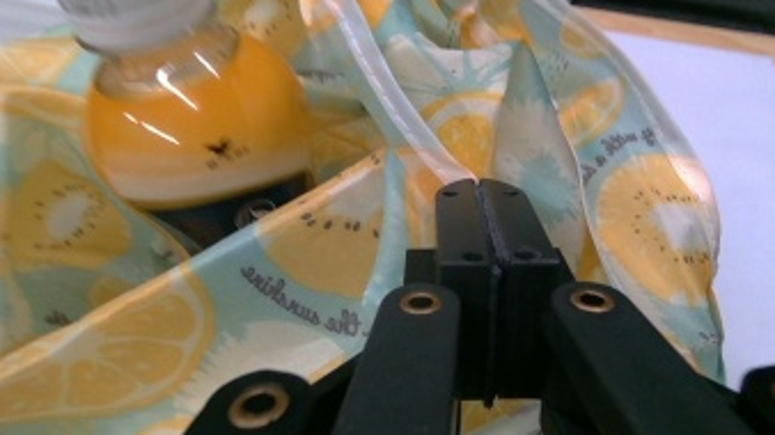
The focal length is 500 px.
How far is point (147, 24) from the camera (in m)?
0.110
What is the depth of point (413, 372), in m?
0.058
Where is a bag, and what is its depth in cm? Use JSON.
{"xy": [471, 85], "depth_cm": 17.4}
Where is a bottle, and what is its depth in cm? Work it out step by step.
Pixel: (193, 133)
Edge pixels: (84, 144), (230, 25)
Size in pixels = √((230 - 84)² + (144 - 25)²) = 188 px
Real size ≈ 4.9 cm
Distance from the camera = focal length · real size / size in pixels = 500 · 4.9 / 188 = 13.0 cm
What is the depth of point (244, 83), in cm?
13.0
